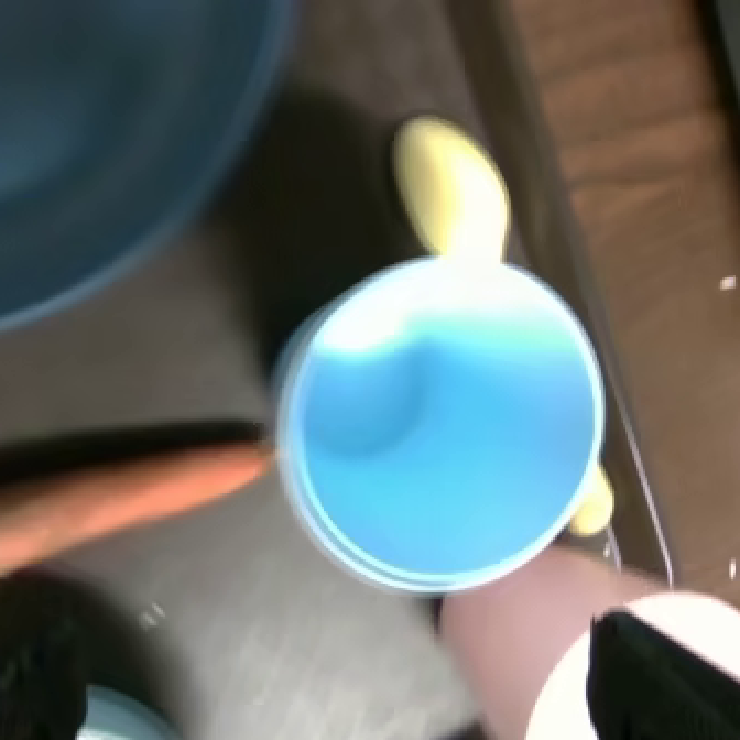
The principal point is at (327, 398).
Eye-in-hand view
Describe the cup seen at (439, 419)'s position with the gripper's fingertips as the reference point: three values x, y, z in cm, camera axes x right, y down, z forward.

(3.4, -2.7, 12.1)

